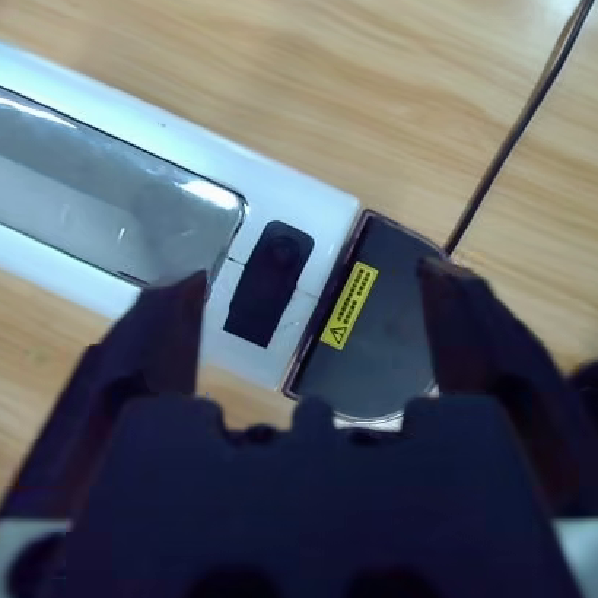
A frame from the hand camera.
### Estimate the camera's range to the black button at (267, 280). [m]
Around 0.167 meters.

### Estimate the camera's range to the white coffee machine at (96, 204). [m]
Around 0.169 meters.

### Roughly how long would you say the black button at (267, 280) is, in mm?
Somewhere around 48 millimeters.

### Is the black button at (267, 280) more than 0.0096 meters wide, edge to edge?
yes

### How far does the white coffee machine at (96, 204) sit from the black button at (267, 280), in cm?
approx 7.3 centimeters

